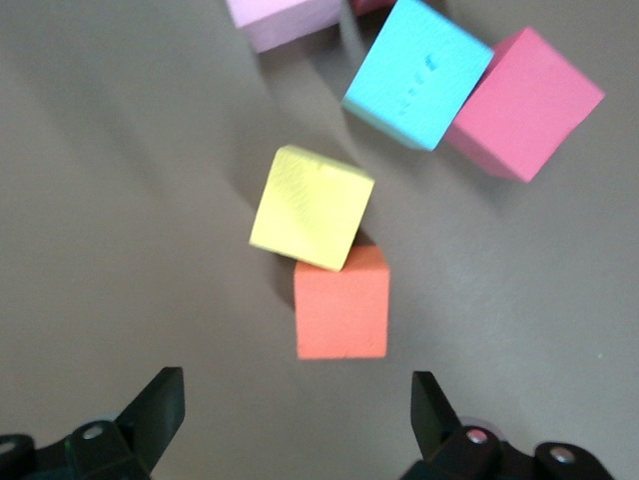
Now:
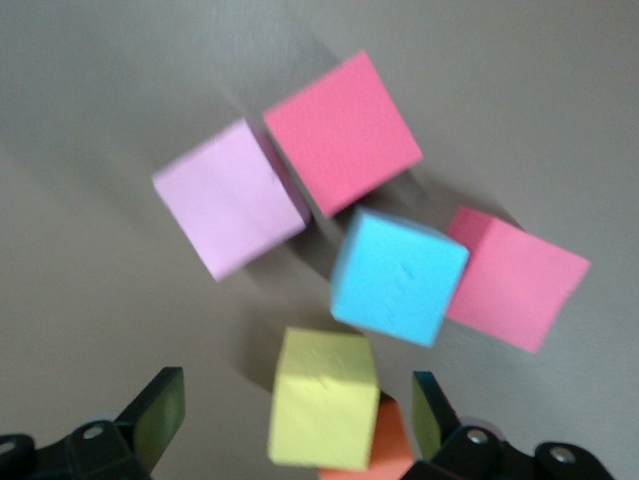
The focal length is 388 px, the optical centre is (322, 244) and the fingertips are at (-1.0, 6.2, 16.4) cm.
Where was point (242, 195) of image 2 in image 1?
out of view
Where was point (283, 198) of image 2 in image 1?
out of view
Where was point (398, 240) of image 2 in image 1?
[431, 29]
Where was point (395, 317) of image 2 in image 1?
[408, 112]
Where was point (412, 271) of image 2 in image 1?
[436, 65]
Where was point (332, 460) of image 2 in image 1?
[313, 255]
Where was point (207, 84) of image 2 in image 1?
out of view
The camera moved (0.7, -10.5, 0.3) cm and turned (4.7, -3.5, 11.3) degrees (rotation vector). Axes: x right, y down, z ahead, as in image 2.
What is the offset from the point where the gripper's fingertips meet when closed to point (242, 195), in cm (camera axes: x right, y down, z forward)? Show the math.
Same point in image 1: out of view, so can't triangulate
Estimated depth ≈ 20.4 cm
Right of the camera = (x − centre x) × depth ÷ focal length = (242 − 322) × 20.4 ÷ 388 = -4.2 cm
Down from the camera = (y − centre y) × depth ÷ focal length = (195 − 244) × 20.4 ÷ 388 = -2.6 cm
Offset = (right, down, depth) − fingertips = (-4.2, -2.6, 20.4) − (-1.0, 6.2, 16.4) = (-3.2, -8.8, 4.0) cm
Is that point where the fingertips would close? no
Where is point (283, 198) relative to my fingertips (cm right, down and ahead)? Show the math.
Same point in image 1: out of view, so can't triangulate
Estimated depth ≈ 20.4 cm
Right of the camera = (x − centre x) × depth ÷ focal length = (283 − 322) × 20.4 ÷ 388 = -2.1 cm
Down from the camera = (y − centre y) × depth ÷ focal length = (198 − 244) × 20.4 ÷ 388 = -2.4 cm
Offset = (right, down, depth) − fingertips = (-2.1, -2.4, 20.4) − (-1.0, 6.2, 16.4) = (-1.1, -8.6, 4.0) cm
Is that point where the fingertips would close? no
